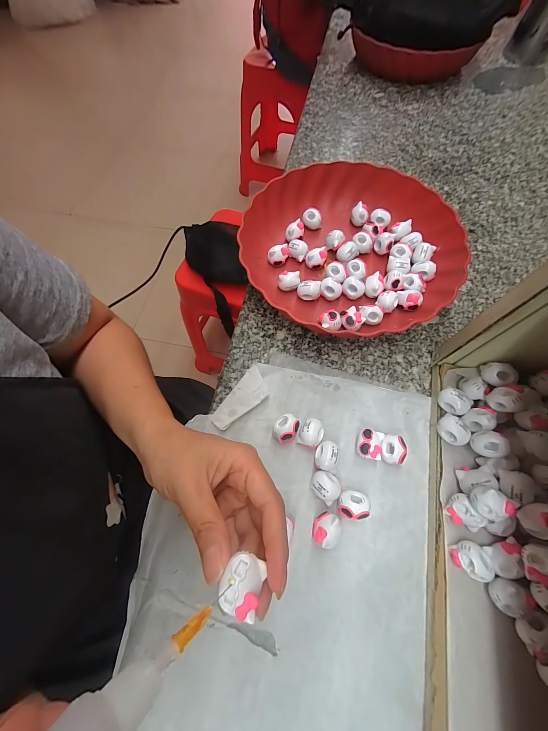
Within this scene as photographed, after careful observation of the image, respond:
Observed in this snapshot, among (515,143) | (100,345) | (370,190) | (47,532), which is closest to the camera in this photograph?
(47,532)

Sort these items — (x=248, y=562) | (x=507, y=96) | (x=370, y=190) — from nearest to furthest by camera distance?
(x=248, y=562)
(x=370, y=190)
(x=507, y=96)

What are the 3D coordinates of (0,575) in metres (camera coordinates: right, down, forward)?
(-0.153, 0.118, 0.152)

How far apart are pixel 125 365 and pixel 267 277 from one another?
189mm

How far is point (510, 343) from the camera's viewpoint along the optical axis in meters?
0.214

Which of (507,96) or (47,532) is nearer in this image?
(47,532)

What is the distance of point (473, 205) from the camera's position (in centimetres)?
38.3

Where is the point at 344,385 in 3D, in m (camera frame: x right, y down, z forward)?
(0.070, 0.020, 0.270)

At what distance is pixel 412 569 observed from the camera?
0.718 feet

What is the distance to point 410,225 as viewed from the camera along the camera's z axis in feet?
1.112

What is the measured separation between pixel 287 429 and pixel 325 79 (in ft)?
2.207

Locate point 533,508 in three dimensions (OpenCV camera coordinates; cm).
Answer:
(18.2, 10.0, 19.1)

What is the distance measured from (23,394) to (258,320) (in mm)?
213

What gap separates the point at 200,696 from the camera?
19.3 centimetres

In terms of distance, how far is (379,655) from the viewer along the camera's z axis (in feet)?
0.652

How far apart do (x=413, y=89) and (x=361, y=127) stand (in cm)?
15.9

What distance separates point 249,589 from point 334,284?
0.274m

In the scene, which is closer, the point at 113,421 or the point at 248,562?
the point at 248,562

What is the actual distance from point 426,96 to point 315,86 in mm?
202

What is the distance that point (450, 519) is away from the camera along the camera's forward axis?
0.217 m

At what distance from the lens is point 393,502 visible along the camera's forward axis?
23.9 centimetres

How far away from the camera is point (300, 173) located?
13.62 inches

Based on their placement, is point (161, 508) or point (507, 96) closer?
point (161, 508)
